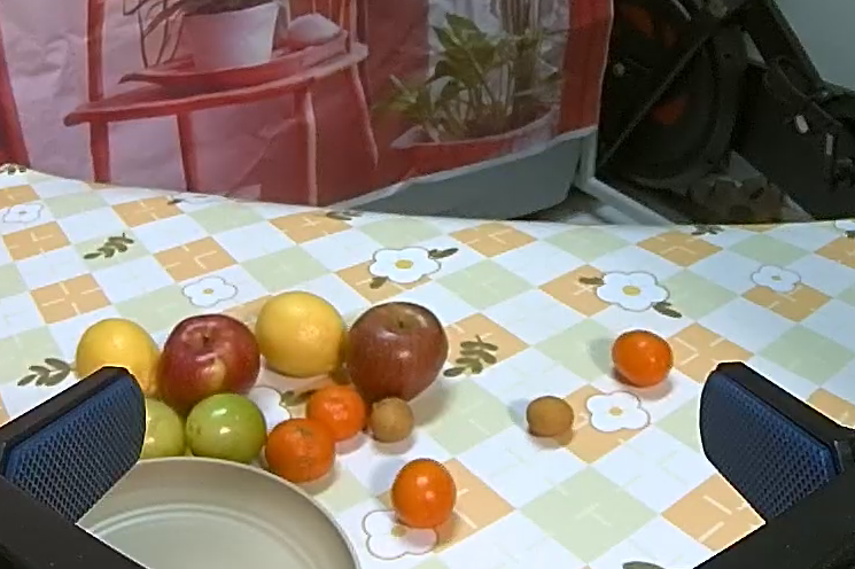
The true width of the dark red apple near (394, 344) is 63 millimetres.
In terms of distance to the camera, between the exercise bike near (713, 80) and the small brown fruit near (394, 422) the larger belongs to the exercise bike.
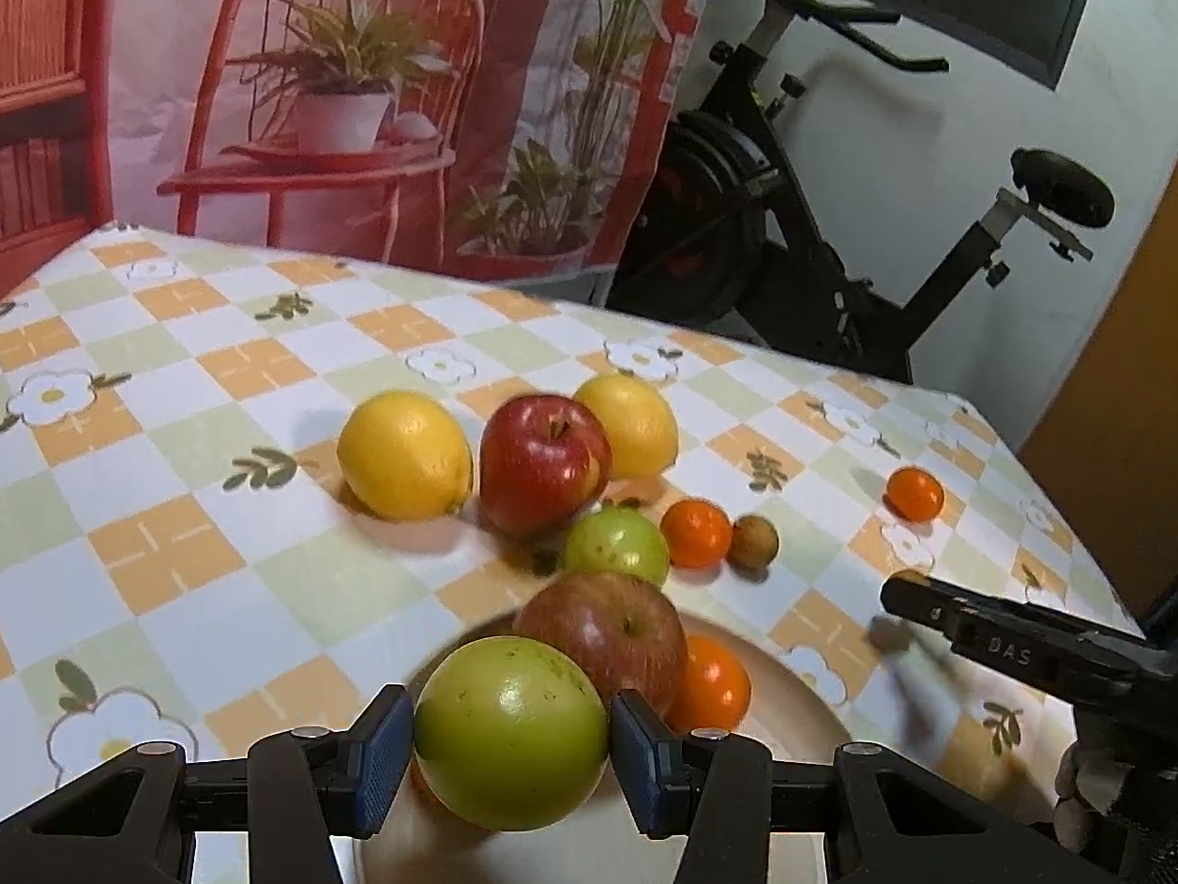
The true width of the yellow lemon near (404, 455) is 55 millimetres.
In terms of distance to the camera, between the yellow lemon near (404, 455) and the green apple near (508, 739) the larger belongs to the yellow lemon.
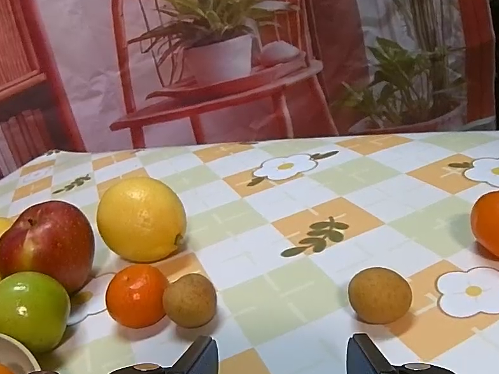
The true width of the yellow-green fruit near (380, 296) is 29 millimetres.
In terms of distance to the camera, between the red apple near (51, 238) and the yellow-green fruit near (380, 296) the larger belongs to the red apple.
